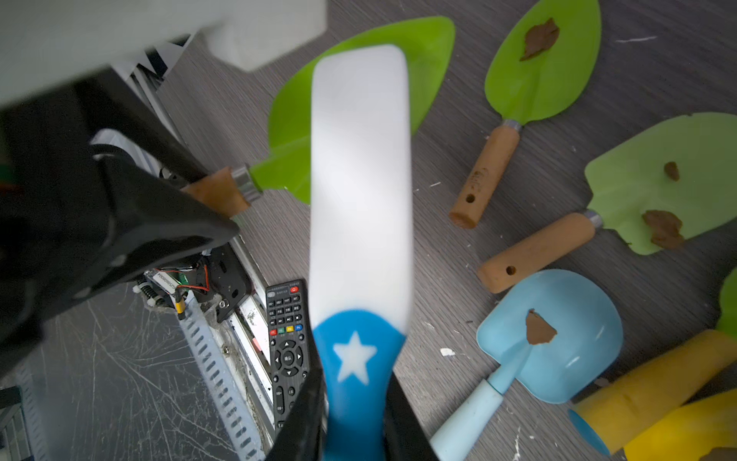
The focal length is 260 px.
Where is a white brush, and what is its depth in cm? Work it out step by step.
Pixel: (359, 179)
Edge pixels: (309, 252), (413, 252)
Apparent size = 413 - 309 = 104 px
True size ≈ 3.2 cm
Depth = focal length · true size / apparent size = 260 · 3.2 / 104 = 8.0 cm
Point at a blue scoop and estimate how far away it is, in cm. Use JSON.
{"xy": [566, 331], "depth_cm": 18.6}
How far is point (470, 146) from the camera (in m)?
0.229
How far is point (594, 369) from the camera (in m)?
0.172
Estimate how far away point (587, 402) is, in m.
0.165
